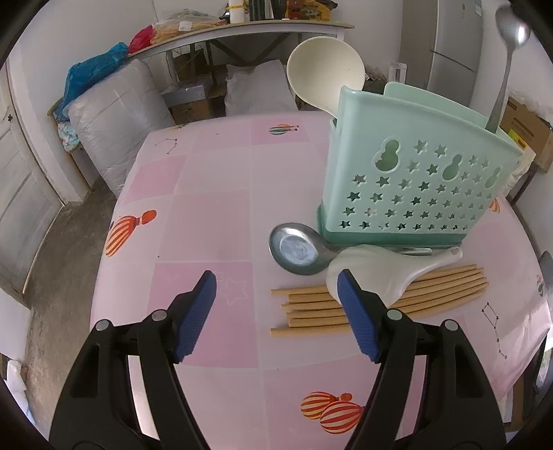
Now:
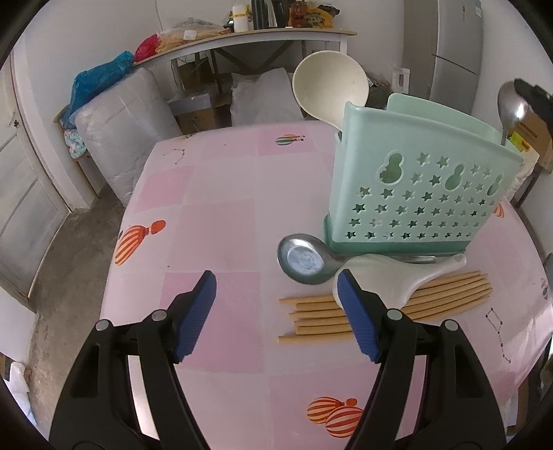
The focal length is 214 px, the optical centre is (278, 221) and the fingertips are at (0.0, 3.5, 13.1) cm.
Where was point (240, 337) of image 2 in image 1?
[233, 330]
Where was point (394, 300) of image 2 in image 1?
[390, 293]
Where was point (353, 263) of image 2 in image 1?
[348, 253]
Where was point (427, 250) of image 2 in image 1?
[422, 242]
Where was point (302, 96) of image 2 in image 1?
[297, 80]
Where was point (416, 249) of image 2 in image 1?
[412, 241]
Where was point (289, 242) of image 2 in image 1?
[281, 231]
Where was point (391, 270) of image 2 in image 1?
[386, 261]
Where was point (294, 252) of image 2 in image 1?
[287, 242]
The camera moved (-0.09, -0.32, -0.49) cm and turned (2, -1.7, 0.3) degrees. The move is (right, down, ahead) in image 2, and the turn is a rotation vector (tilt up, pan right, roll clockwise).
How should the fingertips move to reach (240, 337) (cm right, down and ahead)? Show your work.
In image 1: (233, 330)
Lens distortion: too large to triangulate
Depth: about 15.0 cm
Right of the camera: about -3.0 cm
Down from the camera: about 9.2 cm
Offset = (right, down, depth) - fingertips = (-3.0, 9.2, 15.0) - (0.0, 3.5, 13.1) = (-3.0, 5.7, 1.9) cm
If I closed now, would that point be between the fingertips? no
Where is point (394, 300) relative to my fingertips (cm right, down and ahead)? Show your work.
In image 1: (390, 293)
Lens distortion: too large to triangulate
Depth: about 14.7 cm
Right of the camera: about 9.5 cm
Down from the camera: about 6.5 cm
Offset = (right, down, depth) - fingertips = (9.5, 6.5, 14.7) - (0.0, 3.5, 13.1) = (9.5, 3.0, 1.6) cm
If I closed now, would that point be between the fingertips? no
